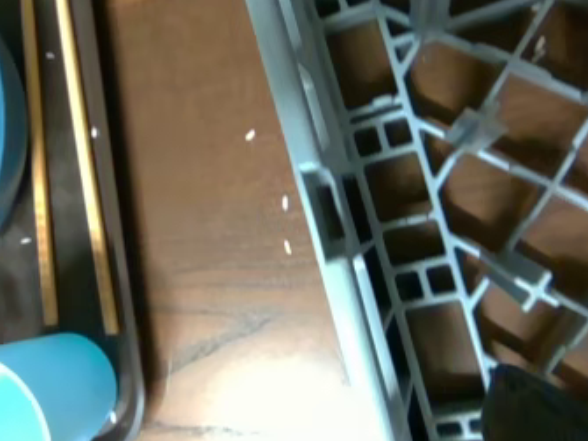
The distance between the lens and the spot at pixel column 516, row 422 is 9 cm.
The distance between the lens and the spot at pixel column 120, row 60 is 31 cm.
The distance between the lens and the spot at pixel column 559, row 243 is 27 cm.
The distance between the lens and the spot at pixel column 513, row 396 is 9 cm.
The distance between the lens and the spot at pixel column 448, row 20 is 26 cm.
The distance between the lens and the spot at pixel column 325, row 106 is 23 cm.
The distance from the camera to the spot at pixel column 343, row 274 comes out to 19 cm.
